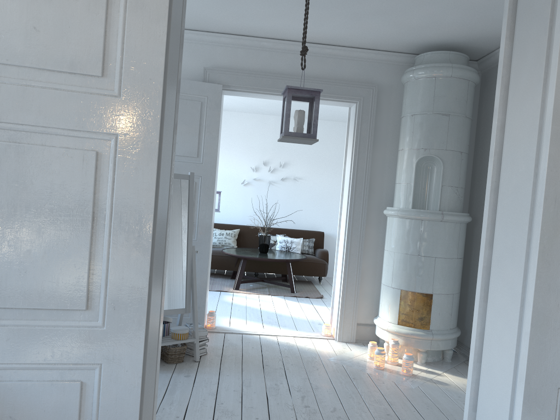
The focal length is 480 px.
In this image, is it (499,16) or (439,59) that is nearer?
(499,16)

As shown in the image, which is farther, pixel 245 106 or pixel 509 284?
pixel 245 106

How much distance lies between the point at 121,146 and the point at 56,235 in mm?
335

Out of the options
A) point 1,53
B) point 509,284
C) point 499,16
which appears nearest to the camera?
point 1,53

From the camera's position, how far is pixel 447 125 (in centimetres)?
417

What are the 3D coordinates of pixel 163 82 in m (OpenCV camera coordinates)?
(-0.36, -0.43, 1.52)

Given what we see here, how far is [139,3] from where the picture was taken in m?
1.49

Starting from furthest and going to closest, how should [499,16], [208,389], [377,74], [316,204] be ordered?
[316,204]
[377,74]
[499,16]
[208,389]

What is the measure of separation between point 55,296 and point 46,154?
1.41 feet

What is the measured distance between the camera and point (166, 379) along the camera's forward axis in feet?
11.3

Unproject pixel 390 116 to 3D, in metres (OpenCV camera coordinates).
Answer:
(1.08, -1.00, 4.71)

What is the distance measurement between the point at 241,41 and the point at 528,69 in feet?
10.5

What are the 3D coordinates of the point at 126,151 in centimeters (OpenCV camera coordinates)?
(-48, -21, 150)

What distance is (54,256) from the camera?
1.47 meters

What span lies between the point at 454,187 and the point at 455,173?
124 mm

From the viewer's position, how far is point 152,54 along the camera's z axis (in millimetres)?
1504

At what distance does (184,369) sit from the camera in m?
3.65

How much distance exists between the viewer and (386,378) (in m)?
3.81

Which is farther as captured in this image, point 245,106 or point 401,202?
point 245,106

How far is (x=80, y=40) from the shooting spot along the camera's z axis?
145 centimetres

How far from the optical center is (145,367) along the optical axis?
163 centimetres

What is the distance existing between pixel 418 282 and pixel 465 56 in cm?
203

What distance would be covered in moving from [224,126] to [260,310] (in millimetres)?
3959
